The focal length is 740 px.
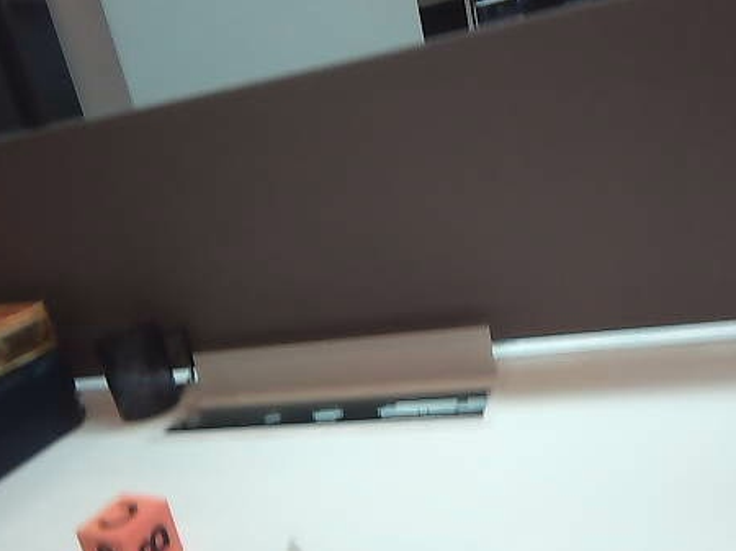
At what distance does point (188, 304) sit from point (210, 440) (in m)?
0.20

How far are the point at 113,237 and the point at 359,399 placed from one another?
0.37m

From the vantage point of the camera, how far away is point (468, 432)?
27.27 inches

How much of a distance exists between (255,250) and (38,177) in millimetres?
286

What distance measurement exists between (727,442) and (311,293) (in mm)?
467

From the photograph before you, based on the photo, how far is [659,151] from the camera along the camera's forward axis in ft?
2.31

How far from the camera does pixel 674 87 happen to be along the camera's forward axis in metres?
0.68

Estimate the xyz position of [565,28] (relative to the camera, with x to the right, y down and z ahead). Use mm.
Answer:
(180, -224, 688)

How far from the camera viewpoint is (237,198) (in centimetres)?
85.0

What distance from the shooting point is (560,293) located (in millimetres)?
783

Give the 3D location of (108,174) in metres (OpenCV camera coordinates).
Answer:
(-0.303, -0.118, 0.885)

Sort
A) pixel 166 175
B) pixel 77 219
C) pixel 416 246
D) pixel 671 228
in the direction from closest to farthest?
1. pixel 671 228
2. pixel 416 246
3. pixel 166 175
4. pixel 77 219

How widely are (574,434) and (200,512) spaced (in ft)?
1.12

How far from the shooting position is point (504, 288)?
0.80 m

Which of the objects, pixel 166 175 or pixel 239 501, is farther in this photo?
pixel 166 175

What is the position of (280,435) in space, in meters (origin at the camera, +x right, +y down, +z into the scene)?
(-0.092, 0.168, 0.774)

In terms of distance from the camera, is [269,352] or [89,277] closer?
[269,352]

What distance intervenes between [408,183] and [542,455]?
0.32 metres

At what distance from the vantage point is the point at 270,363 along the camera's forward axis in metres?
0.88

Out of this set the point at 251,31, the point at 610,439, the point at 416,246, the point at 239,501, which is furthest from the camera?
the point at 251,31

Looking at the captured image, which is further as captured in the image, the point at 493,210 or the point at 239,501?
the point at 493,210

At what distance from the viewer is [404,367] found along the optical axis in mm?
827

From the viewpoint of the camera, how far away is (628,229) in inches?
29.05
